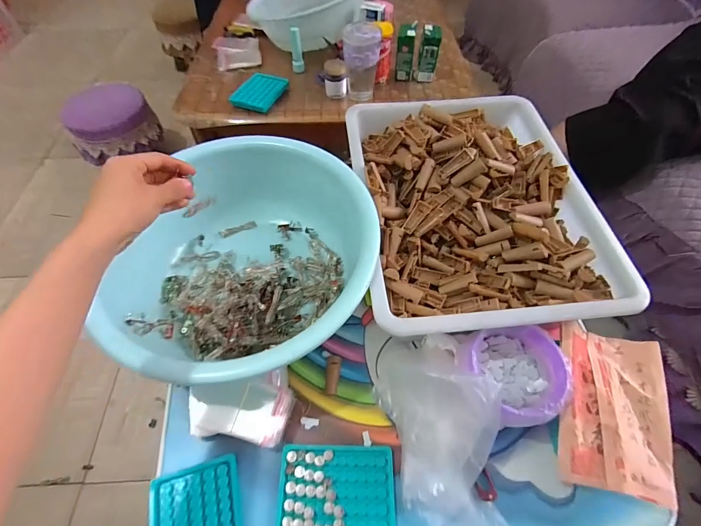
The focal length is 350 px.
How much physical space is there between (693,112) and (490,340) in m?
0.721

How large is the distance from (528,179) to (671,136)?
527 millimetres

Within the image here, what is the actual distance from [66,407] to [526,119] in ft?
3.971

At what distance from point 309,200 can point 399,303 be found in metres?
0.229

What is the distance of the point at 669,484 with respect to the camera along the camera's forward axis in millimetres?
372

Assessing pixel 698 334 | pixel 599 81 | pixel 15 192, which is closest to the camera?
pixel 698 334

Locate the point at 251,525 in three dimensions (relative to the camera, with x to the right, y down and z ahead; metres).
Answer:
(-0.109, 0.287, 0.389)

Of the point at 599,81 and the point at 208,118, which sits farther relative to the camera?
the point at 599,81

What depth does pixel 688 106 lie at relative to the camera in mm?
726

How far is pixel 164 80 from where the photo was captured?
194.3 cm

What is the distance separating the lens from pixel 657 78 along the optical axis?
72.9 cm

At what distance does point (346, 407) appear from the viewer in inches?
18.12

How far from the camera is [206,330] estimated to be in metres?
0.472

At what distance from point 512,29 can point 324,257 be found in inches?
63.29

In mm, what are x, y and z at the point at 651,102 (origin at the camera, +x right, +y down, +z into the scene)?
(638, -339, 747)

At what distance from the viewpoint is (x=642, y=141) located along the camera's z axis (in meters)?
0.790

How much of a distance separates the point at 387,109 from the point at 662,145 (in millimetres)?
657

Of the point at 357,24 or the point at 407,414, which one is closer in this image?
the point at 407,414

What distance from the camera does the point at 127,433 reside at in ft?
3.085

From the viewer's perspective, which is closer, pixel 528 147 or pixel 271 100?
pixel 528 147

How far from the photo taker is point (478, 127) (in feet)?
1.798

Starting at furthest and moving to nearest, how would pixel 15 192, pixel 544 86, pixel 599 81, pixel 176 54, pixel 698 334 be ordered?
pixel 176 54 > pixel 15 192 > pixel 544 86 > pixel 599 81 > pixel 698 334

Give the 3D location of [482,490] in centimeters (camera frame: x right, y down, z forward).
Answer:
(15.2, 26.2, 40.8)
